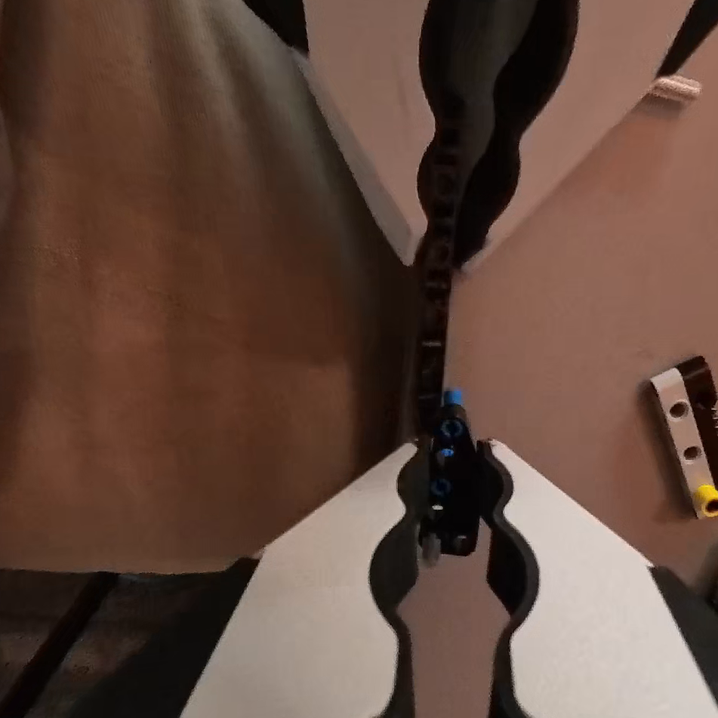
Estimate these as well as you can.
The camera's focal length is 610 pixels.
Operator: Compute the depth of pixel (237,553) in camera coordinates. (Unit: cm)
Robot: Somewhere near 24.5 cm.
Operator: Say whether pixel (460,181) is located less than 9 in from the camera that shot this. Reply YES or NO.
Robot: YES.
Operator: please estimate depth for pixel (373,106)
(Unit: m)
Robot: About 0.121 m from the camera.
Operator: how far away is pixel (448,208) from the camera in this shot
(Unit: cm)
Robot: Roughly 16.1 cm.
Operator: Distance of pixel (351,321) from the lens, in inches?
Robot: Its depth is about 8.1 in.
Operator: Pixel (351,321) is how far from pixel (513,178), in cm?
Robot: Just about 8.4 cm.
